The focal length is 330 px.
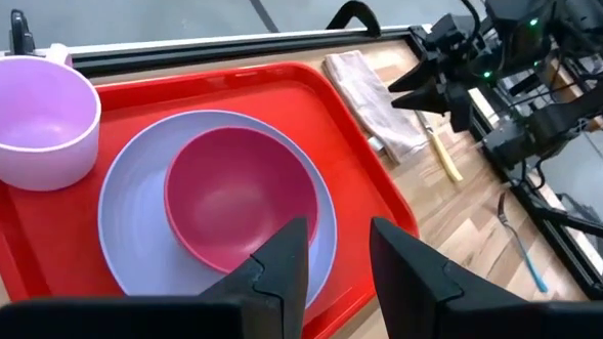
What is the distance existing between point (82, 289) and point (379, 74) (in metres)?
0.607

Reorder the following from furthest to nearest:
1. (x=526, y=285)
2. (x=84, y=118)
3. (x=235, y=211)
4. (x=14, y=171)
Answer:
(x=526, y=285), (x=235, y=211), (x=84, y=118), (x=14, y=171)

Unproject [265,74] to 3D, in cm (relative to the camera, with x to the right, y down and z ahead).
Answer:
(-5.3, -14.1, 49.6)

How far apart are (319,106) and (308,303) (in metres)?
0.318

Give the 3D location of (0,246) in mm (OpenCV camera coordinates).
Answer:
(-237, 61, 266)

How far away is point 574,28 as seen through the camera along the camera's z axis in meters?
0.391

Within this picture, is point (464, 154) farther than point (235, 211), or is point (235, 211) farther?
point (464, 154)

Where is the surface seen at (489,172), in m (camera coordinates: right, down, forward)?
(0.423, 0.007, 0.725)

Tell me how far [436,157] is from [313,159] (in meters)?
0.299

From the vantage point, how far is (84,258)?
30.1 cm

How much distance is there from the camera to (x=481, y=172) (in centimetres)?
70.8

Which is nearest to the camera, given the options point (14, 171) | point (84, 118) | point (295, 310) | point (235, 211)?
point (295, 310)

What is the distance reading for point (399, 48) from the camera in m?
0.774

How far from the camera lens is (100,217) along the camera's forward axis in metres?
0.289

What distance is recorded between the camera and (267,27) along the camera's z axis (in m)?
1.957

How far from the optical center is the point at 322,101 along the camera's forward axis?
1.811 feet

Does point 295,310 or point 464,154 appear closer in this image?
point 295,310

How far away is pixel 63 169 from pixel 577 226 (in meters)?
0.875

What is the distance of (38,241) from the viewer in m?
0.292

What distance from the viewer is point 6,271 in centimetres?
26.0

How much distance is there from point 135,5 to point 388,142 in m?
1.535

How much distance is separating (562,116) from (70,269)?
80.7 cm

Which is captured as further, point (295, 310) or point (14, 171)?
point (14, 171)
